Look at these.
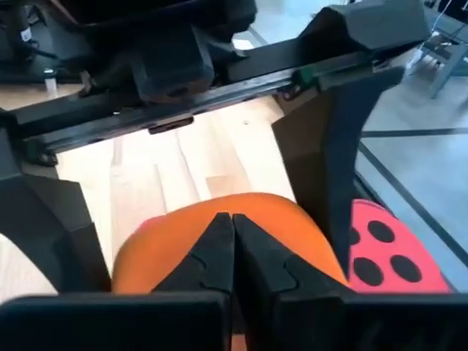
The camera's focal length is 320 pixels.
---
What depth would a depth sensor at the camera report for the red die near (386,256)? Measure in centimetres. 19.3 cm
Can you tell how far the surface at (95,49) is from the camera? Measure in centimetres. 9.2 cm
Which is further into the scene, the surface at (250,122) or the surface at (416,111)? the surface at (416,111)
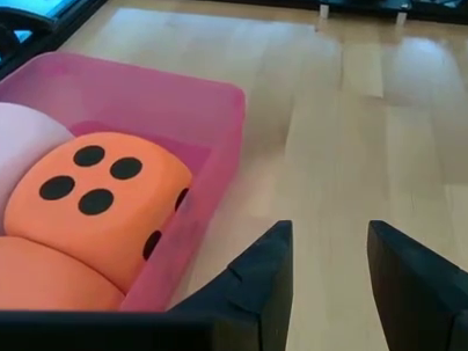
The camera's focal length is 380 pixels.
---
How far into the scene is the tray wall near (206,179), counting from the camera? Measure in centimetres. 26.0 cm
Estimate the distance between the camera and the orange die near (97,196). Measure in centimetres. 21.8 cm
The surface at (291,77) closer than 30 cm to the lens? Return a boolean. false
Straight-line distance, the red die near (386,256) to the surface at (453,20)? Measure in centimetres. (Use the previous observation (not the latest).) 326.0 cm
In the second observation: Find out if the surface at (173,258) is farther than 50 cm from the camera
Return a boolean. false
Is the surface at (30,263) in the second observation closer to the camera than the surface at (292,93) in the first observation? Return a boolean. false
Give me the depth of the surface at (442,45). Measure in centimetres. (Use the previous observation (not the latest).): 290.3 cm
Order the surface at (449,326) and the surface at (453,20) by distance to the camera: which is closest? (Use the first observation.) the surface at (449,326)
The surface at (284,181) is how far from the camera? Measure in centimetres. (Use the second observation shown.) 33.4 cm
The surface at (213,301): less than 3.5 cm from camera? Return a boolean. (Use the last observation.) false
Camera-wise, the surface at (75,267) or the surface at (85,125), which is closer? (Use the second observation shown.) the surface at (75,267)
